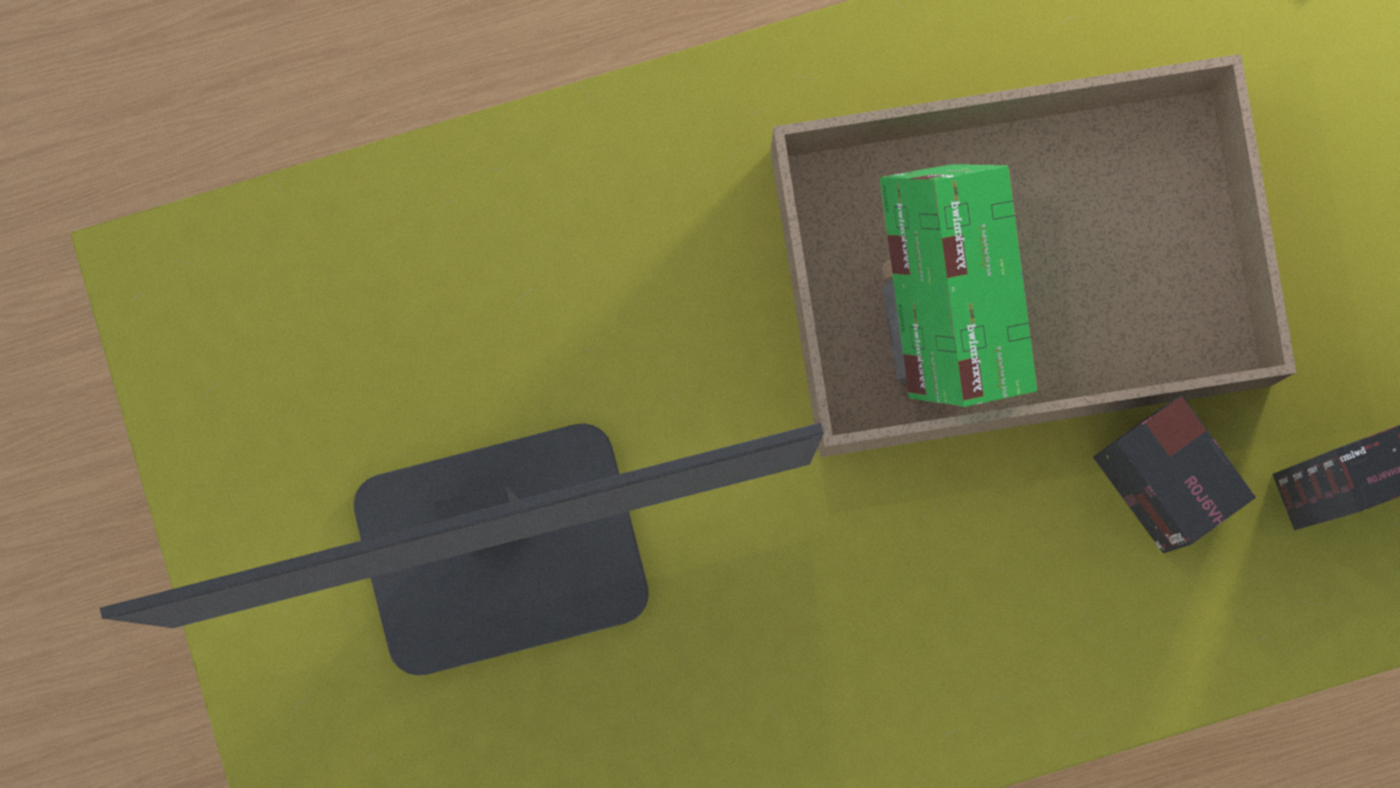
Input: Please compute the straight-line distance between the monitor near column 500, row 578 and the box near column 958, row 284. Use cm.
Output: 46 cm
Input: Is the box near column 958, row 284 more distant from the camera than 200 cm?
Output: yep
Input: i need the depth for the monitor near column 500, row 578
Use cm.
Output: 281 cm
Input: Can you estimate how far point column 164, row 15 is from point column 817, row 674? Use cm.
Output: 116 cm
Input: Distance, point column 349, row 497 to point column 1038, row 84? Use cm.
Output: 67 cm
